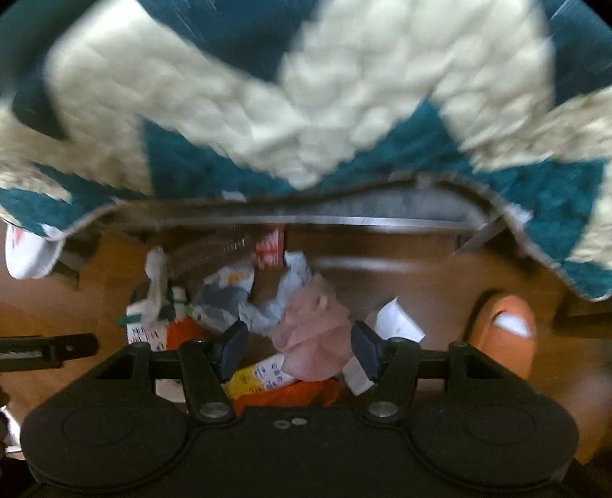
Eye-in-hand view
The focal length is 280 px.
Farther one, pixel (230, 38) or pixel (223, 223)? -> Pixel (223, 223).
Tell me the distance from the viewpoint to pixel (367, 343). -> 10.3 centimetres.
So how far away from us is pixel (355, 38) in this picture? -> 8.2 centimetres.
